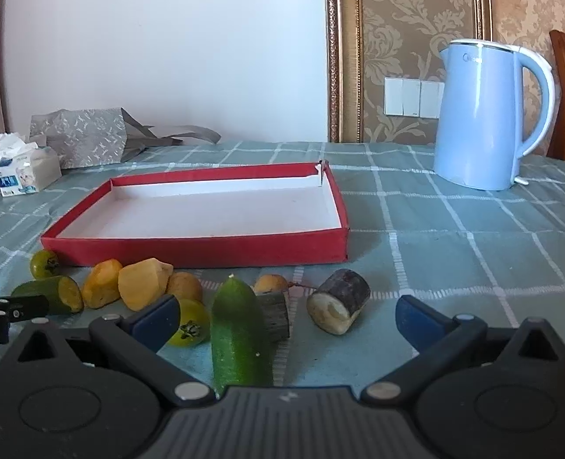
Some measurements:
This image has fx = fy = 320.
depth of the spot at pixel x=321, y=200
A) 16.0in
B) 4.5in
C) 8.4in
A)
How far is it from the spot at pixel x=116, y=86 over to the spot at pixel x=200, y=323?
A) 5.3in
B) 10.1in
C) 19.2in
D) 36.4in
D)
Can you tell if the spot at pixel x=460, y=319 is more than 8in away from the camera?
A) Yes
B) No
B)
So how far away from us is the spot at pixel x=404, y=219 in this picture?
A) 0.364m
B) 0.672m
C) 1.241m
A)
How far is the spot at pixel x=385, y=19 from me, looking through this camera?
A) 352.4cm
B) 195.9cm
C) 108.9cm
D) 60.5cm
D)
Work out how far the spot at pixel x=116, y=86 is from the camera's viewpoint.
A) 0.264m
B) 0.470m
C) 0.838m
C)
